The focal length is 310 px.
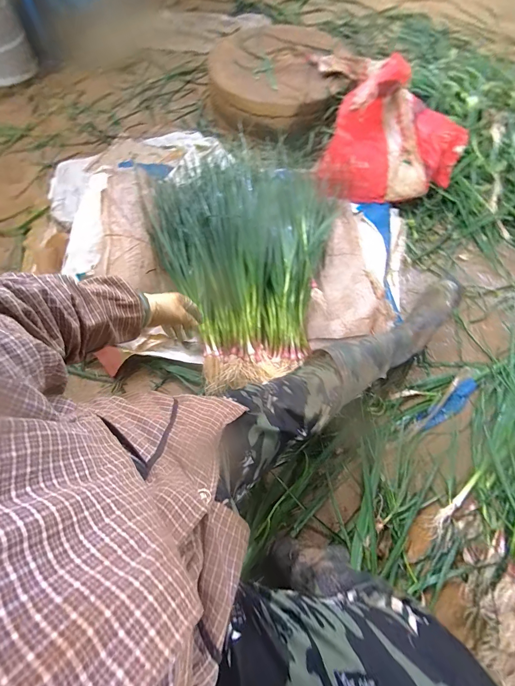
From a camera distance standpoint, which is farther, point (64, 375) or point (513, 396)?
point (513, 396)

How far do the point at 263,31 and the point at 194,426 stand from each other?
5.210 feet

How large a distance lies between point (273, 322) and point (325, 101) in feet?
2.814

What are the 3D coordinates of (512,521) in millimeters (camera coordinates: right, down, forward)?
(576, 403, 709)

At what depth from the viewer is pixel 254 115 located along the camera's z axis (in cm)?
113.4

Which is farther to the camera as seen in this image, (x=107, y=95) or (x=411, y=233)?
(x=107, y=95)

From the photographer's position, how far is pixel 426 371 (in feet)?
2.838

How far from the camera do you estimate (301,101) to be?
1.091m

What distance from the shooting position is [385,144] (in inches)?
38.26

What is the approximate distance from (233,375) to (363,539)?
1.457ft

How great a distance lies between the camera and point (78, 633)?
132 millimetres

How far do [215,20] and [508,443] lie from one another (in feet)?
6.587

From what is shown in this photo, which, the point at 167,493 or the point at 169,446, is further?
the point at 169,446

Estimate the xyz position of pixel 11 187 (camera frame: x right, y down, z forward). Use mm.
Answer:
(-823, -519, 1051)

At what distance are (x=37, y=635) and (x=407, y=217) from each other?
1192 mm

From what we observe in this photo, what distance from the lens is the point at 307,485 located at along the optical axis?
73.9 cm

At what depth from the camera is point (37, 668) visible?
0.119m

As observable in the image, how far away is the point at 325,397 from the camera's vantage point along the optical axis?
549 millimetres

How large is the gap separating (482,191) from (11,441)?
1.302 metres

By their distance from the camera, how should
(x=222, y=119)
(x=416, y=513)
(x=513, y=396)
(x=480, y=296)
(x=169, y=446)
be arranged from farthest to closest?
1. (x=222, y=119)
2. (x=480, y=296)
3. (x=513, y=396)
4. (x=416, y=513)
5. (x=169, y=446)

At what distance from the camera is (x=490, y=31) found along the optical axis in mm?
1499

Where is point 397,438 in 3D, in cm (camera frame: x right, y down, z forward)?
(35.3, 24.0, 79.0)

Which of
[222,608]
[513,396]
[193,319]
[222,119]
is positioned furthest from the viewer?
[222,119]
